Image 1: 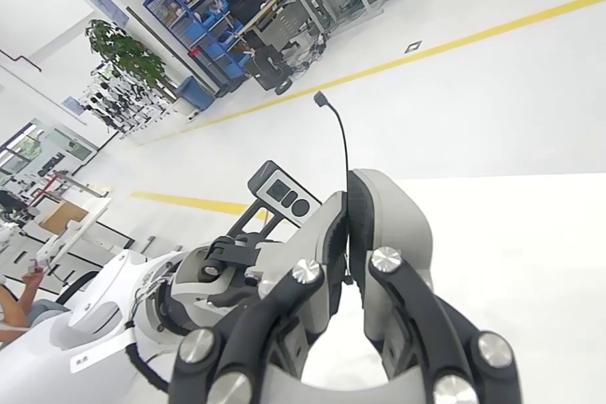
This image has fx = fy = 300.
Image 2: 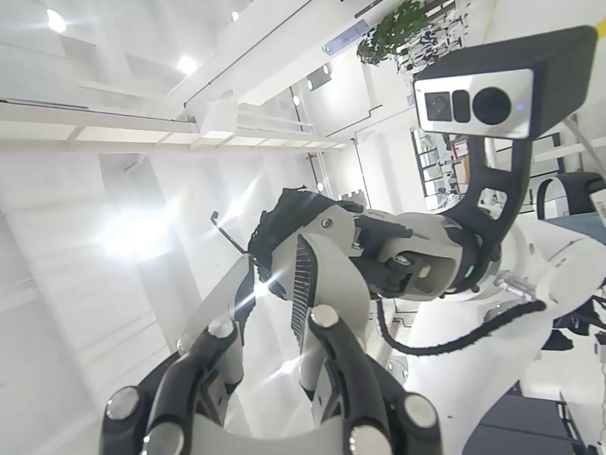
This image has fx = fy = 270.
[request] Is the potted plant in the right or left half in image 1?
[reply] Left
